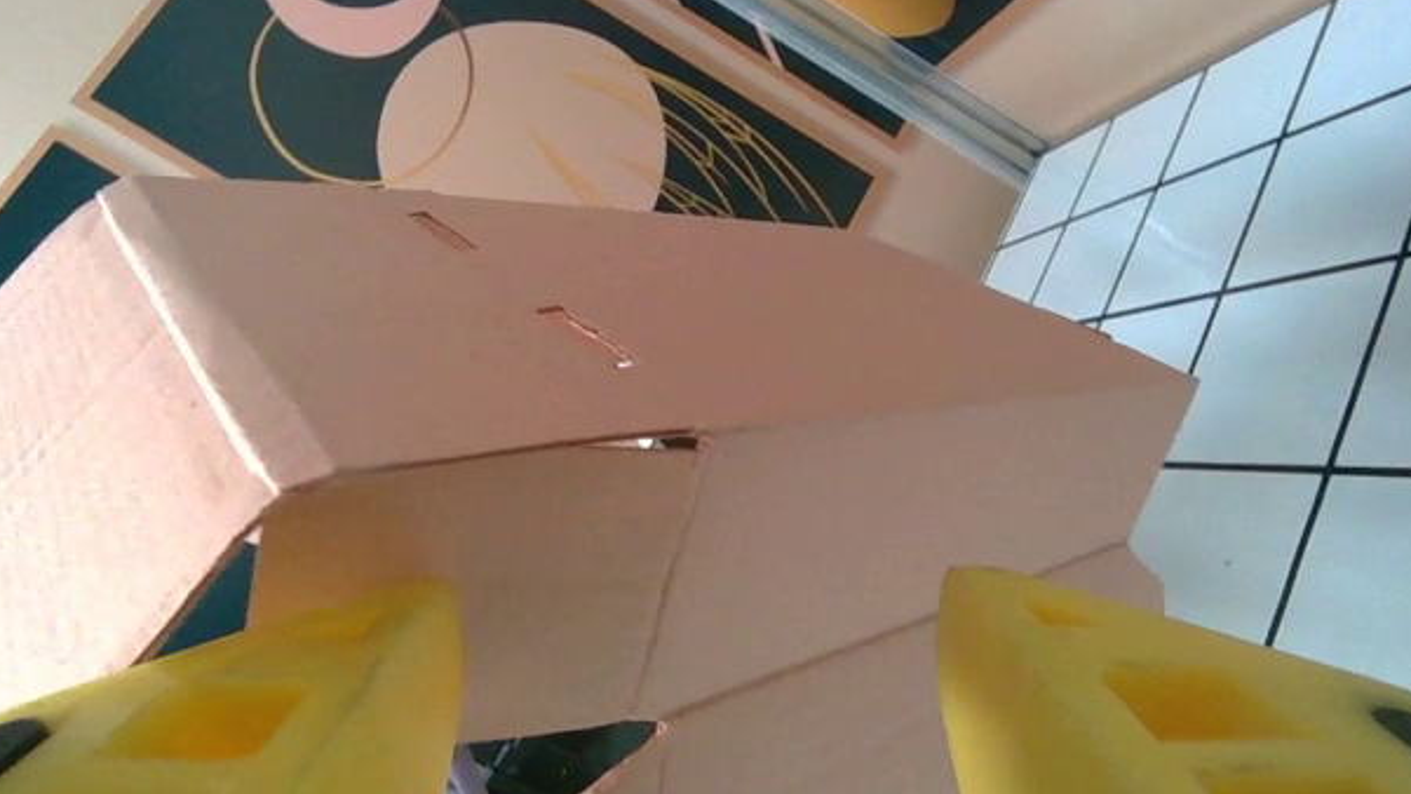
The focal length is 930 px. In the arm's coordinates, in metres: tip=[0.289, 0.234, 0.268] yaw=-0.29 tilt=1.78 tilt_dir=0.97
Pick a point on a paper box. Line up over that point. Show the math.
Paper box: at (407, 381)
Spot straight below the gripper: (696, 622)
Offset right in the picture ≈ 0.002 m
Offset up in the picture ≈ 0.007 m
Picture right, in the arm's axes = (cos(yaw), sin(yaw)) = (cos(-0.29), sin(-0.29)) = (0.958, -0.286)
Picture up, in the arm's axes = (-sin(yaw), cos(yaw)) = (0.286, 0.958)
Move = offset right · picture right + offset up · picture up = 0.002 · (0.958, -0.286) + 0.007 · (0.286, 0.958) = (0.004, 0.006) m
New position = tip + move = (0.289, 0.234) + (0.004, 0.006) = (0.293, 0.240) m
Length of the move = √(0.004² + 0.006²) = 0.007 m
Lined up to begin with (within 0.02 m)? 0.007 < 0.02, so yes
